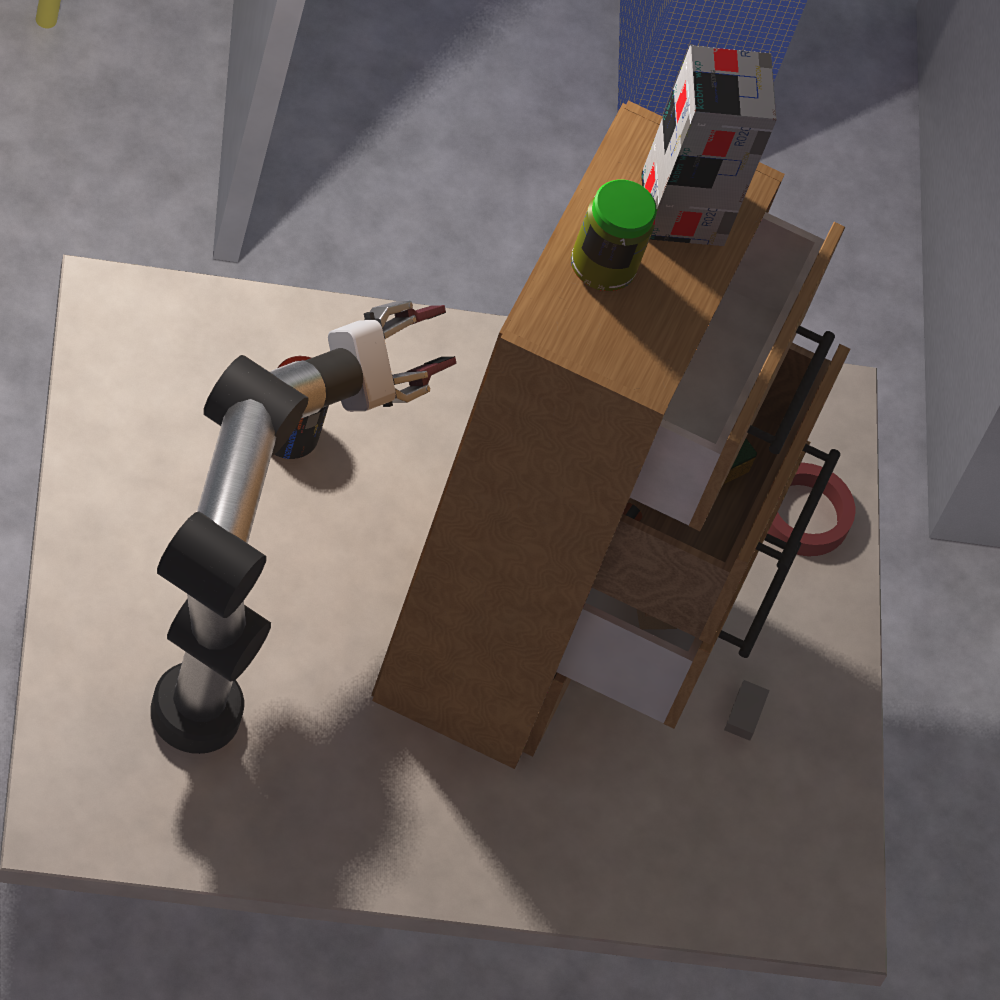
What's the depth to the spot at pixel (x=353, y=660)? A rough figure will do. About 15 feet
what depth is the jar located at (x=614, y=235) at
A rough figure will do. About 13 feet
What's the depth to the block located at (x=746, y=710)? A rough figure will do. About 15 feet
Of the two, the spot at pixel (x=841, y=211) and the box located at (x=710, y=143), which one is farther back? The spot at pixel (x=841, y=211)
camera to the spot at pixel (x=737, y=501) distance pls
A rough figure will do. About 14 feet
